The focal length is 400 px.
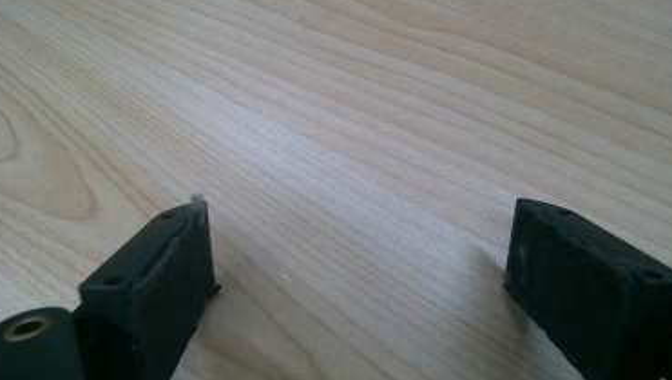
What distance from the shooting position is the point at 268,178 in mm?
151

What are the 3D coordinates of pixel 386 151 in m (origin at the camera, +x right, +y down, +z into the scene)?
(0.020, -0.015, 0.155)

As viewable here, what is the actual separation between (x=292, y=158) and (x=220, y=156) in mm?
29

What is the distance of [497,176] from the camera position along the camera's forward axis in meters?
0.149

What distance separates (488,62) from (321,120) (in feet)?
0.256

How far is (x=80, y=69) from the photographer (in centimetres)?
17.7

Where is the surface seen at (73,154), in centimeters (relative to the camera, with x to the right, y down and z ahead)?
(-10.7, -1.4, 15.7)

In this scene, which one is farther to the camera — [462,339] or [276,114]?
[276,114]

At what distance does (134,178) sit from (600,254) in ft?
0.495

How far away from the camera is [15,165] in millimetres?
156

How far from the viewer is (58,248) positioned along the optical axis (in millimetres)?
141

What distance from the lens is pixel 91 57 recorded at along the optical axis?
0.180 metres

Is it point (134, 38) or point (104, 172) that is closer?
point (104, 172)

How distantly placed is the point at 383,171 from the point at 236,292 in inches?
2.72

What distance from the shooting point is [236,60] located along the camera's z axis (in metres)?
0.176

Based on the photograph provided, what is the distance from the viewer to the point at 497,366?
0.123 m

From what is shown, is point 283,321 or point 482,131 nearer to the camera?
point 283,321

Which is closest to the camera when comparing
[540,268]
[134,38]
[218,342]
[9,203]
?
[540,268]

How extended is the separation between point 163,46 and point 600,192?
19.3cm

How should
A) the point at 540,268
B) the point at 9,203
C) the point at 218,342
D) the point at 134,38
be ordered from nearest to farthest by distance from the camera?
the point at 540,268
the point at 218,342
the point at 9,203
the point at 134,38

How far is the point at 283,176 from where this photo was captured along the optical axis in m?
0.151

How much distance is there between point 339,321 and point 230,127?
0.088 metres

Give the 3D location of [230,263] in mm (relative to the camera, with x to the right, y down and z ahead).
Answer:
(-37, 26, 136)
